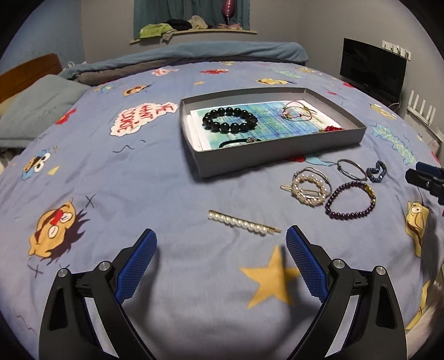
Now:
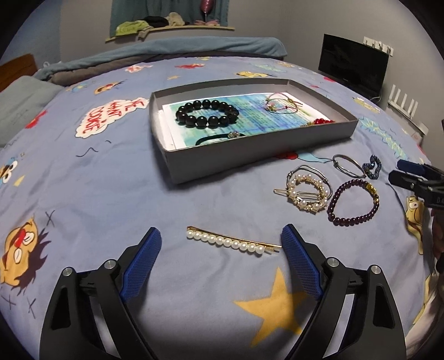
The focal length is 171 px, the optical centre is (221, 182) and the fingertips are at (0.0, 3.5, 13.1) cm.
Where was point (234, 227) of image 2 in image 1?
[245, 212]
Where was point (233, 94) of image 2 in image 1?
[254, 102]
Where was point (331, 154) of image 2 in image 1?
[336, 159]
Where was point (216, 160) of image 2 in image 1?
[235, 160]
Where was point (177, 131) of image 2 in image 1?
[203, 135]
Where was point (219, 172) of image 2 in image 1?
[237, 170]
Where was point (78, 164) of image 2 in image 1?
[115, 158]
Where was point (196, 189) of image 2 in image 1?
[218, 182]
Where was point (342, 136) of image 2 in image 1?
[350, 143]
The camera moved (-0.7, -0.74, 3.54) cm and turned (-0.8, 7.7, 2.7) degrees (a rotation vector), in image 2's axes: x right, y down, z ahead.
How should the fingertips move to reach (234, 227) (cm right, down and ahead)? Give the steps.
In image 1: (245, 212)
Lens distortion: small
Without the rotation = (245, 212) rotated by (0.8, -7.7, -2.7) degrees = (223, 209)
Parallax in y = 209 - 227 = -18 px
Pixels from centre = 209 - 182 = 27 px
Depth = (focal length * move down - pixels from centre * move ahead) / parallax = (171 * (-0.74) - 27 * 3.54) / (-18) = (-126.54 - 95.58) / (-18) = -222.12 / (-18) = 12.3 cm
Right of the camera = (x - centre x) * depth / focal length = (234 - 221) * 12.3 / 171 = 0.9 cm
Down from the camera = (y - centre y) * depth / focal length = (227 - 182) * 12.3 / 171 = 3.2 cm
From the fingertips = (right, down, depth) - fingertips = (0.9, 3.2, 12.3) - (0.0, 3.5, 13.1) = (0.9, -0.3, -0.8) cm
Between the fingers? yes
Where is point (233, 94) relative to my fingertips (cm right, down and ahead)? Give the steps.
In image 1: (254, 102)
Lens distortion: too large to triangulate
Depth by eye ≈ 29.3 cm
Right of the camera ≈ 2.3 cm
Down from the camera ≈ -16.8 cm
From the fingertips = (right, down, depth) - fingertips = (2.3, -16.8, 29.3) - (0.0, 3.5, 13.1) = (2.3, -20.3, 16.2) cm
Between the fingers? no
